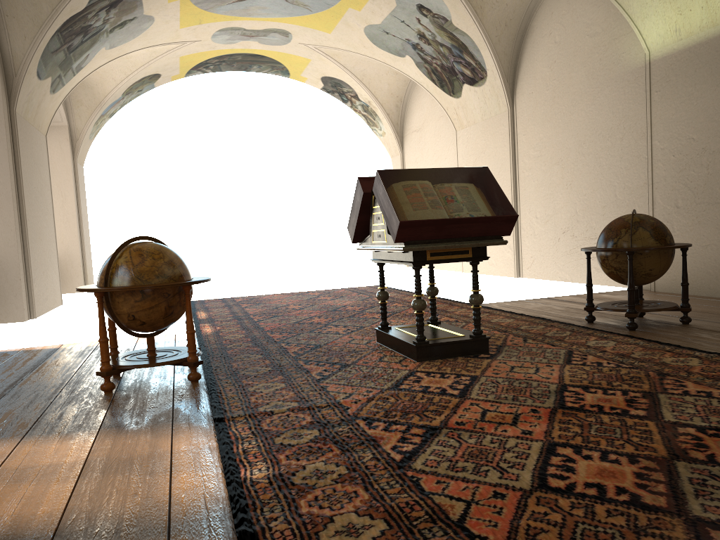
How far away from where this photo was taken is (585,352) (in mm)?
6215

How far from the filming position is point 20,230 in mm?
12450

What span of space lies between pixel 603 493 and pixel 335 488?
1.33m

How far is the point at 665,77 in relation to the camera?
1056cm

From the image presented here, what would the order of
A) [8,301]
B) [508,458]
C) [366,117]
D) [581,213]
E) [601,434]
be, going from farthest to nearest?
[366,117]
[581,213]
[8,301]
[601,434]
[508,458]

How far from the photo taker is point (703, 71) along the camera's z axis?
981 centimetres

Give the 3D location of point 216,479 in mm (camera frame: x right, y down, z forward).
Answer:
(-812, 1114, 3519)

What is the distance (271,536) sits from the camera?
109 inches

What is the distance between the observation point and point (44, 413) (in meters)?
5.19

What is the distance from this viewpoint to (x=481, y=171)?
6.57 meters

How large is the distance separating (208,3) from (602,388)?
14651mm

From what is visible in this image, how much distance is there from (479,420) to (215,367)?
130 inches

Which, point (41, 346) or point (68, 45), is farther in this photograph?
point (68, 45)

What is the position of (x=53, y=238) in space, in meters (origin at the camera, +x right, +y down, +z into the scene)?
(-7.52, -1.07, 15.31)

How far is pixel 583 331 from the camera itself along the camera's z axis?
7.40 meters

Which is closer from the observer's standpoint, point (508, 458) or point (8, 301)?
point (508, 458)

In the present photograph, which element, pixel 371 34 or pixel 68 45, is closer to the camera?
pixel 68 45

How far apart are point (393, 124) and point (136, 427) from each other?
19.4m

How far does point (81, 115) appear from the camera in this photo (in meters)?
19.5

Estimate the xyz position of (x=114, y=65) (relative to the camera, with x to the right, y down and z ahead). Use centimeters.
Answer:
(-731, -644, 1853)

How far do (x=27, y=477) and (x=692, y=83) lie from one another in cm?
1061

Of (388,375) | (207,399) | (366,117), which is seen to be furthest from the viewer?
(366,117)

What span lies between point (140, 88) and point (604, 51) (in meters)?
15.2
